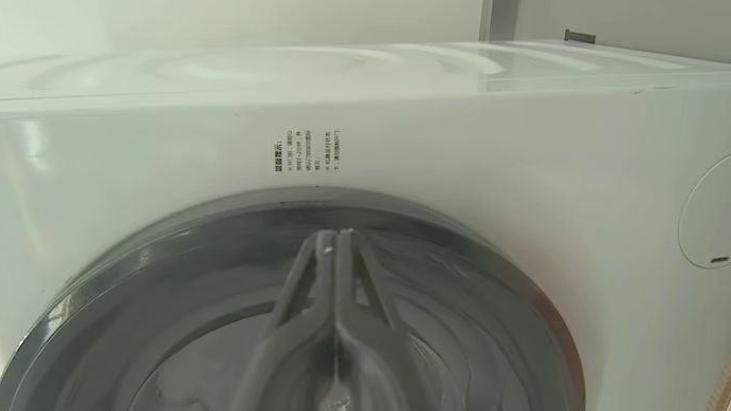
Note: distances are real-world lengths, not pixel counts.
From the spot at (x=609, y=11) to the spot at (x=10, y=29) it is 0.931 meters.
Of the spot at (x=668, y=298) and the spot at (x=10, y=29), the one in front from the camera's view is the spot at (x=668, y=298).
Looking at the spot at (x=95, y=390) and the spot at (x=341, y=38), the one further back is the spot at (x=341, y=38).
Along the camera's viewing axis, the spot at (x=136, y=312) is 0.376 meters out.
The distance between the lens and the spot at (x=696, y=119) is 0.420 meters.
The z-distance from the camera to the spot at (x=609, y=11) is 0.750 meters.
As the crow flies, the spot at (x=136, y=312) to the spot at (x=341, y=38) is 0.697 meters.
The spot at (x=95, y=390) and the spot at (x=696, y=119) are 0.524 meters apart.
